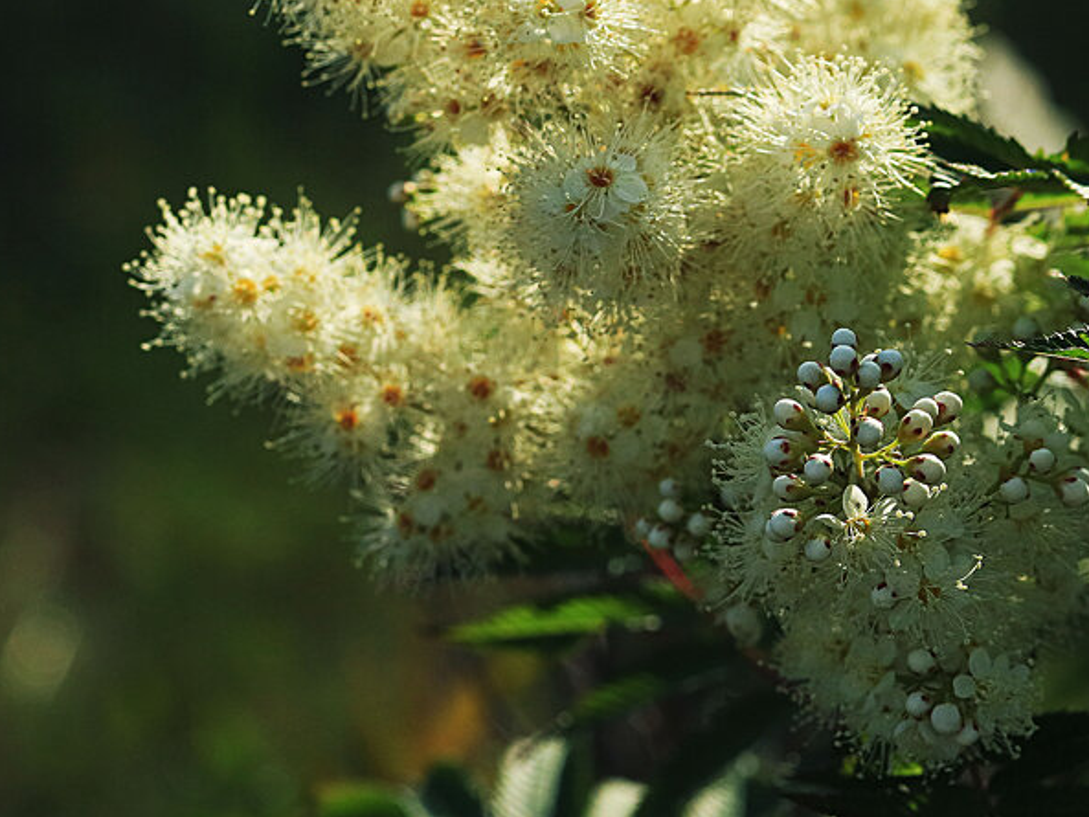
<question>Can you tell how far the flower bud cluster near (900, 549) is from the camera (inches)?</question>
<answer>Close to 11 in.</answer>
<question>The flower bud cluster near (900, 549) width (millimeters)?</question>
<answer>It's about 41 mm across.</answer>
